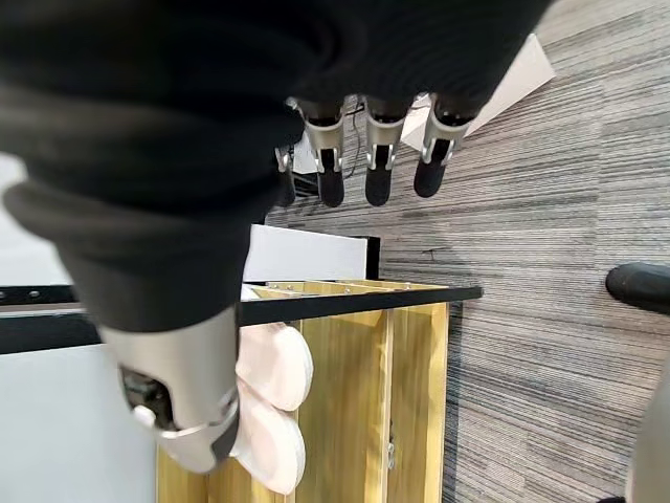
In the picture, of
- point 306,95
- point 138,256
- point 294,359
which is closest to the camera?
point 138,256

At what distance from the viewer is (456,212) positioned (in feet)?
2.250

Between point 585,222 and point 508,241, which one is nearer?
point 585,222

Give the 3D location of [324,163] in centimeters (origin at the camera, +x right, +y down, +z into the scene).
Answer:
(0.1, -4.9, 15.4)

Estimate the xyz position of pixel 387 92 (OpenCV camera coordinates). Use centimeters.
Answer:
(1.5, -3.9, 7.2)

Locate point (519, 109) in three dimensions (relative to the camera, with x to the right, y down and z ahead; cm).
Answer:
(36.4, -29.1, 60.2)

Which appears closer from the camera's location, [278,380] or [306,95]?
[306,95]

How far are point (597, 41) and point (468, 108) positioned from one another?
2.151 feet

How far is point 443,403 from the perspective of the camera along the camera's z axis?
611mm

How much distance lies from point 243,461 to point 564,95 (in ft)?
2.403

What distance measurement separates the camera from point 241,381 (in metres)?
0.395

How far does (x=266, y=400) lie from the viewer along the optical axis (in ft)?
1.133

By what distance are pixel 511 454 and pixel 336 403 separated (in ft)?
1.140

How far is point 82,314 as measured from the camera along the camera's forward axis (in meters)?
0.221

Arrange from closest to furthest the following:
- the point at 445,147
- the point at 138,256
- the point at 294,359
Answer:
1. the point at 138,256
2. the point at 445,147
3. the point at 294,359

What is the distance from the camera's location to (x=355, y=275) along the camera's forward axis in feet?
2.625

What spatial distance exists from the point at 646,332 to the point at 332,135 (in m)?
0.599

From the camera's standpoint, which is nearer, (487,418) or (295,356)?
(295,356)

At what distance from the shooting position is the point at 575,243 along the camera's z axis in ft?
1.774

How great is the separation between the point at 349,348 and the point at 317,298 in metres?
0.199

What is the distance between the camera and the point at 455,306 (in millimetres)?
682

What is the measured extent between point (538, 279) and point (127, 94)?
674 millimetres

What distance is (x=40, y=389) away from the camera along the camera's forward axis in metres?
0.379
